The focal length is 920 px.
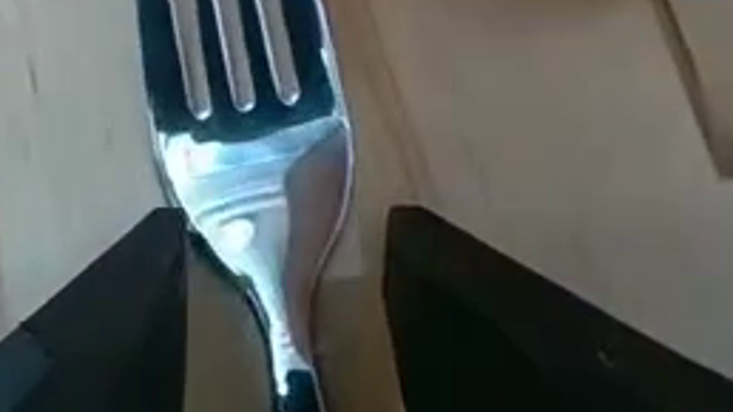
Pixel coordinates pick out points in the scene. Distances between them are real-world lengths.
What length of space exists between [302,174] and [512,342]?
0.116 feet

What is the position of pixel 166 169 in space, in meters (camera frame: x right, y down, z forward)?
(-0.023, -0.004, 0.104)

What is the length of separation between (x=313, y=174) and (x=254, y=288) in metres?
0.01

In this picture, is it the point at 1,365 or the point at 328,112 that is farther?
the point at 328,112

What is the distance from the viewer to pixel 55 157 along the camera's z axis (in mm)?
112

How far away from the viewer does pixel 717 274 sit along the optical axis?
0.374 feet

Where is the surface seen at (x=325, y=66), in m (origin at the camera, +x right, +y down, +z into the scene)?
(-0.005, -0.017, 0.109)

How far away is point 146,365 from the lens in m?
0.07

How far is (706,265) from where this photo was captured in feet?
0.37

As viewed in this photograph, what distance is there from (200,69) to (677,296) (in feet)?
0.20

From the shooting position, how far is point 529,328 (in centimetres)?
8.0

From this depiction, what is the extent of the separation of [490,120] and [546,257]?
0.02m

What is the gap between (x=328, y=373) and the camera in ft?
0.34

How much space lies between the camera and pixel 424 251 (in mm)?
97

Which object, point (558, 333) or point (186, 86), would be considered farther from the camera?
point (186, 86)

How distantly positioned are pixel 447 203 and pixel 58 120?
0.161 feet

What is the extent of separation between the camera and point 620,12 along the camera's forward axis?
118 millimetres

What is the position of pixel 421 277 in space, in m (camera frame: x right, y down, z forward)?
(0.005, 0.007, 0.096)

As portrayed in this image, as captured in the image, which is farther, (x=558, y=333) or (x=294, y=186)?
(x=294, y=186)

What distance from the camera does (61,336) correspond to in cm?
7.1
